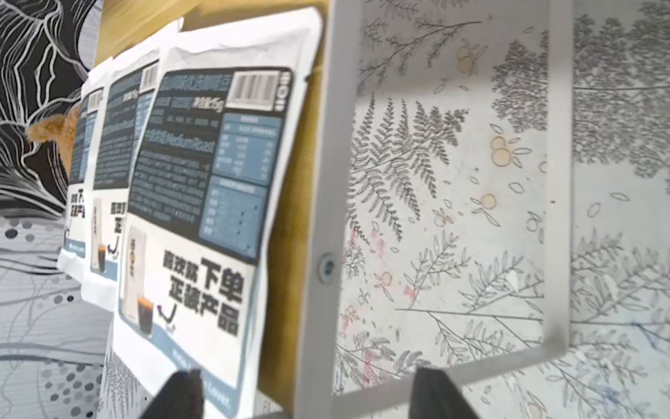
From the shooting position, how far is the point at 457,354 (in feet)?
0.933

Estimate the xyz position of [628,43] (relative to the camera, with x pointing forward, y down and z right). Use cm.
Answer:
(22.0, -7.4, 13.8)

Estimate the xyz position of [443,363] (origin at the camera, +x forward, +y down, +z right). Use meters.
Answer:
(0.291, 0.080, 0.062)

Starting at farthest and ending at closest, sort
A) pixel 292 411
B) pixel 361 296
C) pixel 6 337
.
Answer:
pixel 6 337, pixel 361 296, pixel 292 411

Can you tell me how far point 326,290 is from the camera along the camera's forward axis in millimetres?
132

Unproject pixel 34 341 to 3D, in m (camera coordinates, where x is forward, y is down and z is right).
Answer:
(0.748, 0.192, -0.480)

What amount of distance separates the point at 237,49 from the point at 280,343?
0.089 metres

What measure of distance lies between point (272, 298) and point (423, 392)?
5.5 centimetres

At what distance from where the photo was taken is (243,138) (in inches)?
5.64

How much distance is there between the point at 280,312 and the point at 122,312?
91mm

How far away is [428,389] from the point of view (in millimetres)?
94

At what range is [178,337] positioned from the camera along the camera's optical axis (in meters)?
0.158

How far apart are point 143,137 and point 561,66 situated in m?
0.209

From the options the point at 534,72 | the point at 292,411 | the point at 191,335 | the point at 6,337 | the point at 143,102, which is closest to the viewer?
the point at 292,411

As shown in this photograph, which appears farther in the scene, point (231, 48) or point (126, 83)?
point (126, 83)

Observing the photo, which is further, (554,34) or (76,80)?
(76,80)

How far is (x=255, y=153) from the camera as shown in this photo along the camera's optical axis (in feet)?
0.456

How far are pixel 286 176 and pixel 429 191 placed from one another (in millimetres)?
183

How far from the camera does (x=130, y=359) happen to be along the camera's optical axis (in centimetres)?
18.6

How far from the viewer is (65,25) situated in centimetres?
73.3

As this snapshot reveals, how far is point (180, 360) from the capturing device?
157mm

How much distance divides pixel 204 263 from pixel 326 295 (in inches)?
1.69

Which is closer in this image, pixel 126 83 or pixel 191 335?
pixel 191 335
